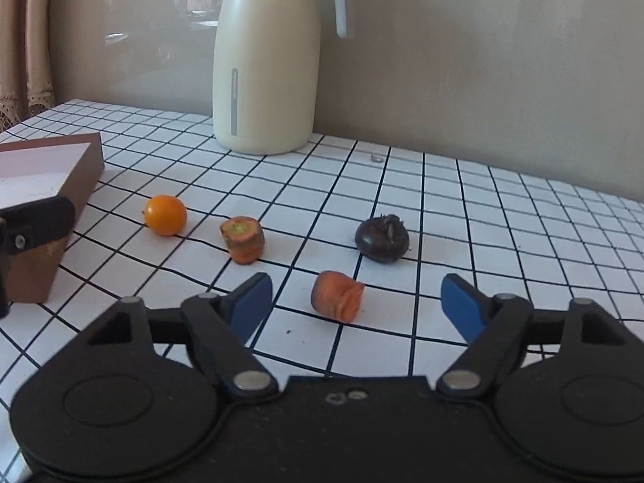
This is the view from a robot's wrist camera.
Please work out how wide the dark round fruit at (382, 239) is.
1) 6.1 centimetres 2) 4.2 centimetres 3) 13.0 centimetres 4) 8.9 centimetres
2
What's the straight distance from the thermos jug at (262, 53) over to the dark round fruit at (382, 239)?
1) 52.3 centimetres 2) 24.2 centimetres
2
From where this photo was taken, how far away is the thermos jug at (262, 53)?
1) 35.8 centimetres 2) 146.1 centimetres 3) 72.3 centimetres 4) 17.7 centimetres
1
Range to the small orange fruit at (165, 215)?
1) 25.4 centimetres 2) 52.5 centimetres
1
